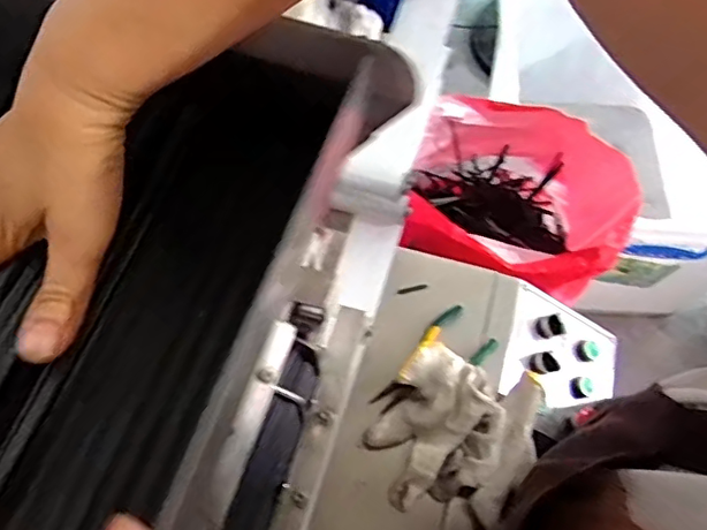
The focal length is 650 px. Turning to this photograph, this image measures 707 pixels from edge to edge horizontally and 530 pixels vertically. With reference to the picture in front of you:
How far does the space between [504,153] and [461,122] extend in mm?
106

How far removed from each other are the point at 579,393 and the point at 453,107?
0.41 meters

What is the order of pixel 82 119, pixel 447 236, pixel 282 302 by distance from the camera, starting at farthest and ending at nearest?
pixel 447 236 > pixel 282 302 > pixel 82 119

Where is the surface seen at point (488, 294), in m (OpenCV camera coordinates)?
(0.165, 0.036, 0.790)

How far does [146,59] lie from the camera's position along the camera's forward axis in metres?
0.23

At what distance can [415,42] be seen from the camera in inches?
29.58

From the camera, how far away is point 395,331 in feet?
2.61

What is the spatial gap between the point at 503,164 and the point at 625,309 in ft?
1.87

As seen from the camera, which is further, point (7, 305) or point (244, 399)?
point (244, 399)

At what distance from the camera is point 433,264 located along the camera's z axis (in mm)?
804

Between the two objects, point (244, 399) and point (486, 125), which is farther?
point (486, 125)

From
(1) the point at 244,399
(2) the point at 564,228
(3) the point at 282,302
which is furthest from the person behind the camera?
(2) the point at 564,228

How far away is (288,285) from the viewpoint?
623mm

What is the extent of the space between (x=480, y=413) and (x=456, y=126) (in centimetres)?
44.6

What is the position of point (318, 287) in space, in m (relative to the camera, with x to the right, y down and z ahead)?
(-0.035, 0.023, 0.648)

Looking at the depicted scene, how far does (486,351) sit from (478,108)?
36.0 cm

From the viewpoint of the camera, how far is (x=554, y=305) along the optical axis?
79.7 cm

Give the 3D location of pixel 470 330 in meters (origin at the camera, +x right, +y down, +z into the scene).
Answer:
(0.142, 0.079, 0.785)

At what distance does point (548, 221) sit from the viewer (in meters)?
1.01

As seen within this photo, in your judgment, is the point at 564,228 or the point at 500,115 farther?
the point at 564,228

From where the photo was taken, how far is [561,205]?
40.17 inches

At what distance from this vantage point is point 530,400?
0.69m

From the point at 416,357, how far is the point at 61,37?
0.54 meters
